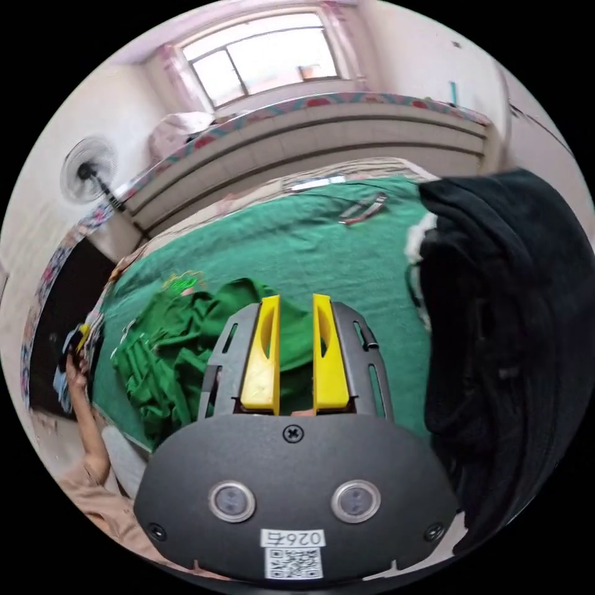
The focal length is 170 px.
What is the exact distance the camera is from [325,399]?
0.06 metres

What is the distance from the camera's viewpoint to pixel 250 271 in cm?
45.1

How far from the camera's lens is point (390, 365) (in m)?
0.27

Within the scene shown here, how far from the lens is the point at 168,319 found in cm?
45.3

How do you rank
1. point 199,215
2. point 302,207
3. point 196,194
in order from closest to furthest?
point 302,207
point 199,215
point 196,194

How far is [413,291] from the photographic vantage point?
32.7 centimetres

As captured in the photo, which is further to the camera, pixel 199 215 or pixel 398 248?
pixel 199 215

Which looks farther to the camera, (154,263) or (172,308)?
(154,263)

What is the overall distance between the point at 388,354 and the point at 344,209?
0.43 m

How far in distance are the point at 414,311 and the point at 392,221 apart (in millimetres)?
279

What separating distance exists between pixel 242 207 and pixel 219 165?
2.995 feet

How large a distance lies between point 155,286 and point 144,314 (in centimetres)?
13.8

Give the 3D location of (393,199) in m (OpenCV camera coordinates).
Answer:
(0.313, -0.334, 0.469)

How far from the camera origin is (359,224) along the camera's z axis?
44.9cm

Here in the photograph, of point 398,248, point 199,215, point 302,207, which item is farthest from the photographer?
point 199,215

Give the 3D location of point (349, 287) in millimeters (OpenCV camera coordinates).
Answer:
(110, -31, 366)

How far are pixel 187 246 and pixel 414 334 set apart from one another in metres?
0.80

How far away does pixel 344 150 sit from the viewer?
107.2 cm

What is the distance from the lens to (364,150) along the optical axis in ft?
3.47

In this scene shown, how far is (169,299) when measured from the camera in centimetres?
49.6

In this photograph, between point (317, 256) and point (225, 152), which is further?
point (225, 152)

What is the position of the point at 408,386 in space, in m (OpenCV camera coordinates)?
(0.191, 0.147, 0.247)

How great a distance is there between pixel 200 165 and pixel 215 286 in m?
1.35
